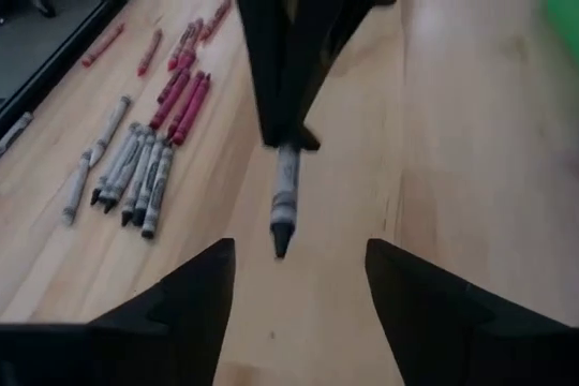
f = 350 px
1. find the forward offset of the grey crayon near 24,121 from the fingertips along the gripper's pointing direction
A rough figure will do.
It's 27 cm.
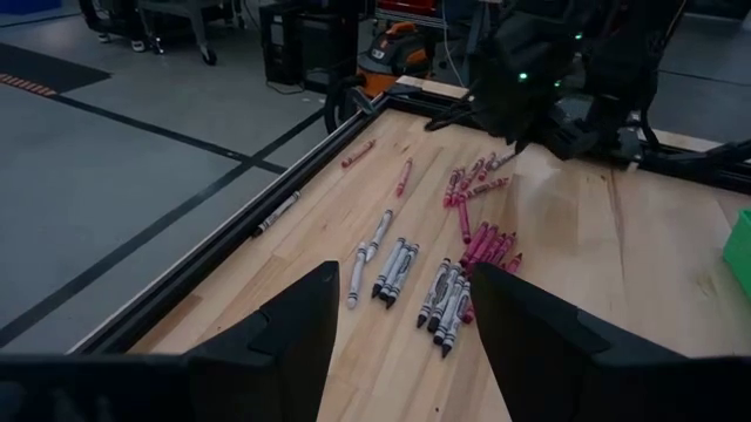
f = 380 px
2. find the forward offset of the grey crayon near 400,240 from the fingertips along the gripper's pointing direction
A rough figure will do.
It's 29 cm.
